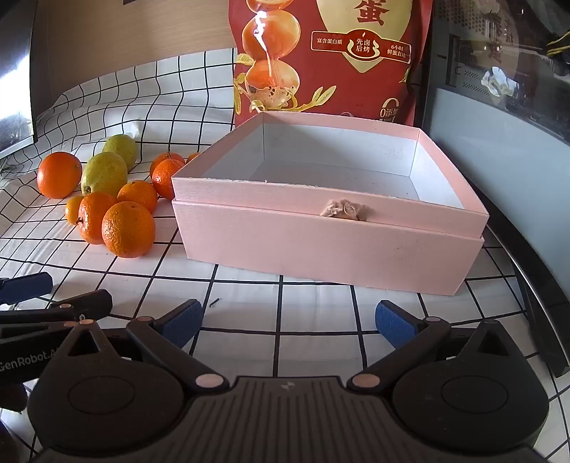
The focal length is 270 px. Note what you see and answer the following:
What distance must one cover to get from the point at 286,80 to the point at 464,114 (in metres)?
0.213

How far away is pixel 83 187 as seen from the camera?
0.227 m

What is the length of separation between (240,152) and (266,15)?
0.195 metres

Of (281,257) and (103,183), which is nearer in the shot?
(281,257)

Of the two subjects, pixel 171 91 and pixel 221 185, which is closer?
pixel 221 185

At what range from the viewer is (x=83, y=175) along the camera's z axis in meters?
0.227

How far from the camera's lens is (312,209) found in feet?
0.469

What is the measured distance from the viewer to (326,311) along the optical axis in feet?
0.511

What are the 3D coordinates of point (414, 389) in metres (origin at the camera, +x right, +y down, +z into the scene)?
(0.028, 0.033, 0.047)

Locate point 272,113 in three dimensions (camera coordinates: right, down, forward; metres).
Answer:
(-0.020, -0.147, 0.285)

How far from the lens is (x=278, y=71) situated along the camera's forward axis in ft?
0.907

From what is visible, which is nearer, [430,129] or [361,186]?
[361,186]

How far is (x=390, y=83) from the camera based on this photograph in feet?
0.830

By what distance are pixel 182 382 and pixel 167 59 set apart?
1.578 ft

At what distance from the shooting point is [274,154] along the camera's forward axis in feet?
1.027

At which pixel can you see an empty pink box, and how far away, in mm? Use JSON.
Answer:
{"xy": [331, 234], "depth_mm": 150}

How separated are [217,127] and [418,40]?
0.315 meters

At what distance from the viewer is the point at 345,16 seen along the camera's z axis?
0.712 feet
